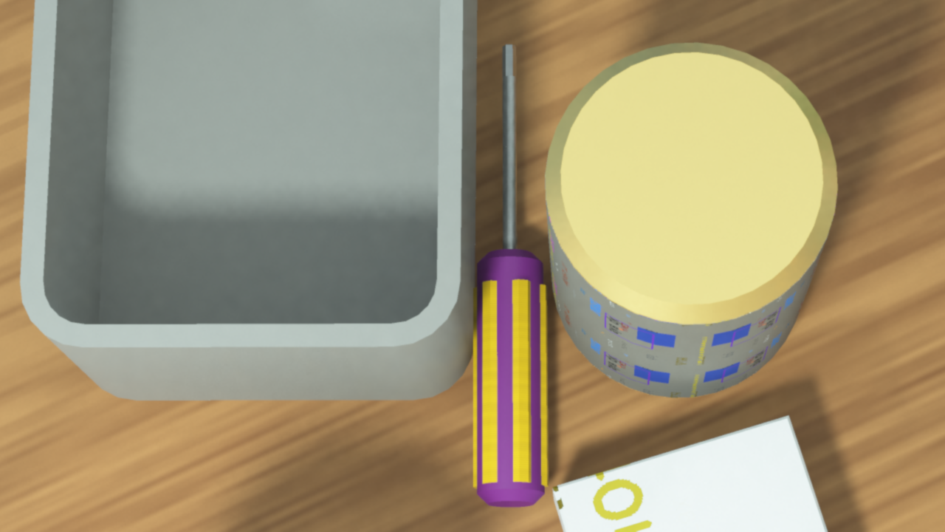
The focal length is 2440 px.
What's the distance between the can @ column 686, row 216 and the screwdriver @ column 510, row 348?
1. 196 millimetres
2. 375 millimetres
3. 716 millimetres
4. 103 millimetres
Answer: 4. 103 millimetres
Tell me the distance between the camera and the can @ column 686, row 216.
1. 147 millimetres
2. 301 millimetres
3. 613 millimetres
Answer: 3. 613 millimetres
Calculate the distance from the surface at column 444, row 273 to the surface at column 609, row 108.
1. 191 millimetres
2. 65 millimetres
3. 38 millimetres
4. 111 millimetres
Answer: 2. 65 millimetres
